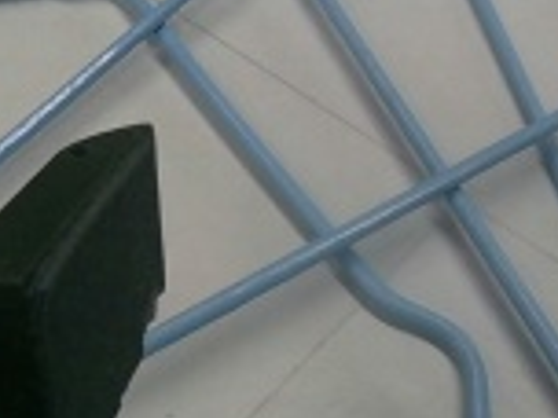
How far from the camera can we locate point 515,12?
0.218 meters

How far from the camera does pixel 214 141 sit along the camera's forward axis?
200 mm

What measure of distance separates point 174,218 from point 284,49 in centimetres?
5.9

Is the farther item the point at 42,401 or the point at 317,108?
the point at 317,108

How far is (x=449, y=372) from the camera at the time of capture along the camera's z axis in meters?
0.161

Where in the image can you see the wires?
[442,45]

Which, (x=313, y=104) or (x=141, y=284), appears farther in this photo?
(x=313, y=104)

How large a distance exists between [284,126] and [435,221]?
0.046 meters

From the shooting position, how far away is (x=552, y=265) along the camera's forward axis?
172mm

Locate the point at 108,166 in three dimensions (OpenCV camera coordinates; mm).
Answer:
(-18, -5, 89)

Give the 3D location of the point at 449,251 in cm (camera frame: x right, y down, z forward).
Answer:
(3.8, 0.9, 17.6)

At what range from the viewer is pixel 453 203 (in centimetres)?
18.2

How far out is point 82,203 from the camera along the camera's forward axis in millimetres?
82

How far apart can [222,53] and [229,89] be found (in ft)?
0.046

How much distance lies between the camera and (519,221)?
0.587ft

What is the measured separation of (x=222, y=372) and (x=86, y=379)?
0.292 feet

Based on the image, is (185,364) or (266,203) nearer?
(185,364)

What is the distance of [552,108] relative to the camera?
0.197m
